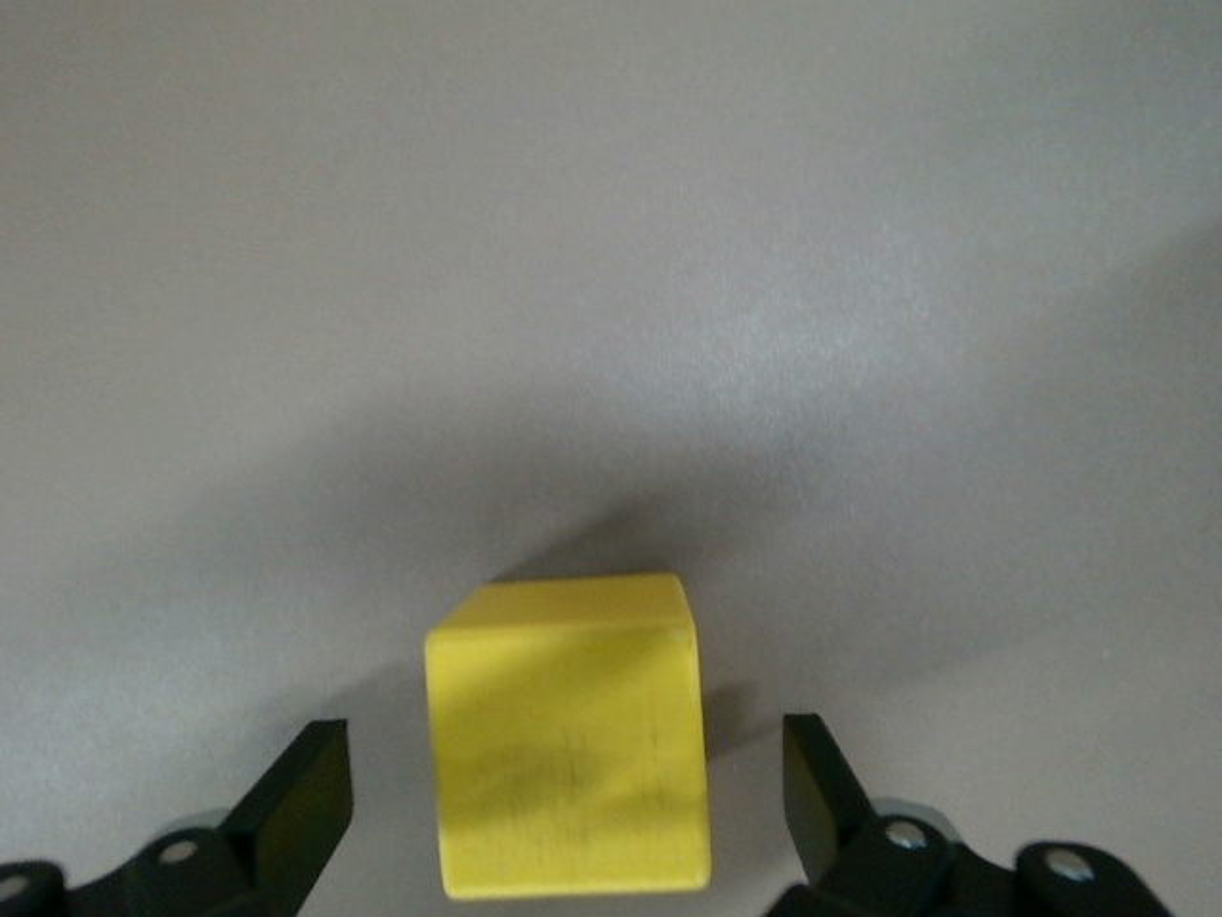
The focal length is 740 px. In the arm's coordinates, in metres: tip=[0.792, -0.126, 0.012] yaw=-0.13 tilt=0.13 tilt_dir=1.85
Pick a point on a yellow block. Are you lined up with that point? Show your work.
Yellow block: pixel (571, 736)
Spot straight below the gripper: (567, 730)
Error right in the picture ≈ 0.003 m
Error up in the picture ≈ 0.007 m
Picture right, in the arm's axes = (cos(yaw), sin(yaw)) = (cos(-0.13), sin(-0.13)) = (0.992, -0.130)
Picture up, in the arm's axes = (-sin(yaw), cos(yaw)) = (0.130, 0.992)
Move = error right × picture right + error up × picture up = 0.003 × (0.992, -0.130) + 0.007 × (0.130, 0.992) = (0.004, 0.007) m
New position = tip + move = (0.792, -0.126) + (0.004, 0.007) = (0.796, -0.119) m
Distance to move = √(0.004² + 0.007²) = 0.008 m
Lined up (within 0.02 m)? 0.008 < 0.02, so yes
